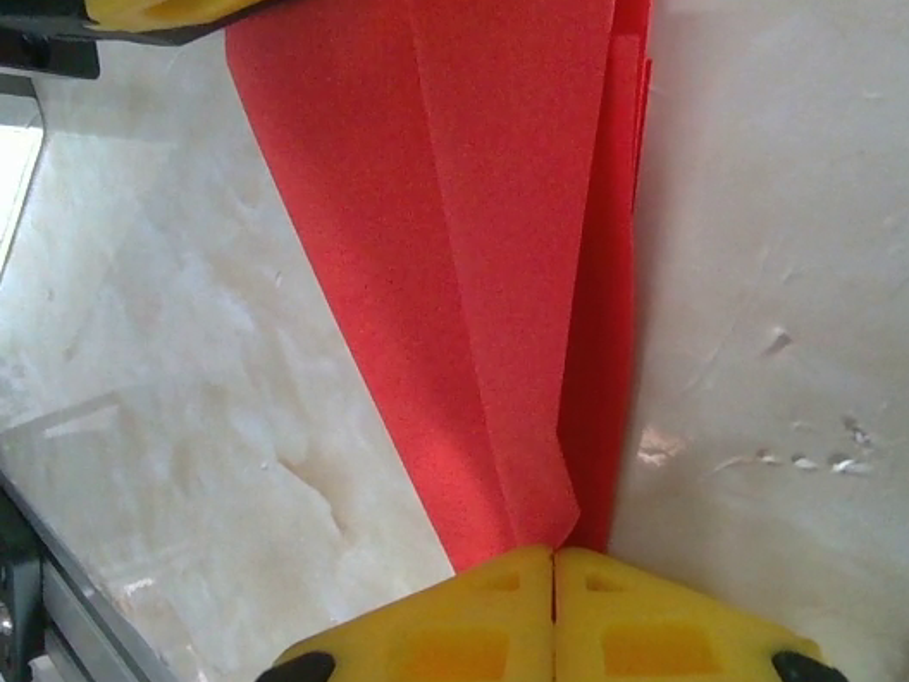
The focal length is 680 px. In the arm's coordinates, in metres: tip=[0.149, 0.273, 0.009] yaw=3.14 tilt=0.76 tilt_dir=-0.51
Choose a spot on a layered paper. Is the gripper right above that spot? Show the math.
Layered paper: at (500, 216)
Where the gripper would land: (567, 575)
Error right in the picture ≈ -0.009 m
Error up in the picture ≈ 0.050 m
Picture right, in the arm's axes = (cos(yaw), sin(yaw)) = (cos(3.14), sin(3.14)) = (-1.000, 0.002)
Picture up, in the arm's axes = (-sin(yaw), cos(yaw)) = (-0.002, -1.000)
Move = error right × picture right + error up × picture up = -0.009 × (-1.000, 0.002) + 0.050 × (-0.002, -1.000) = (0.009, -0.050) m
New position = tip + move = (0.149, 0.273) + (0.009, -0.050) = (0.158, 0.223) m
Distance to move = √(0.009² + (-0.050)²) = 0.051 m
Lined up (within 0.02 m)? 0.051 ≥ 0.02, so no
